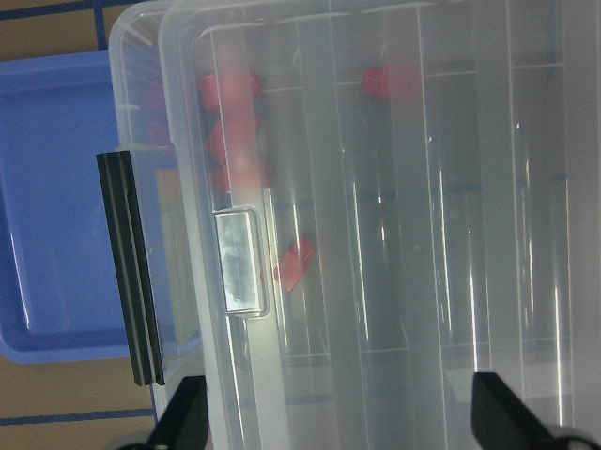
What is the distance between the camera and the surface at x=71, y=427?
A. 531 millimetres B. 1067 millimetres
A. 531 millimetres
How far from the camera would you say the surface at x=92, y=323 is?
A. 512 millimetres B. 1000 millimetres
A. 512 millimetres
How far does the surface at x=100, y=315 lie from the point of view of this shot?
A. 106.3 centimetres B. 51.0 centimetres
B. 51.0 centimetres
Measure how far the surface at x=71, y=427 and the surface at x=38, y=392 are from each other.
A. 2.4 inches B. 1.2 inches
A. 2.4 inches
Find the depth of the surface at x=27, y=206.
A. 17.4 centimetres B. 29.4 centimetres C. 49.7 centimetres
C. 49.7 centimetres
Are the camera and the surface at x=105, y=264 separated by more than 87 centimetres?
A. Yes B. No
B. No
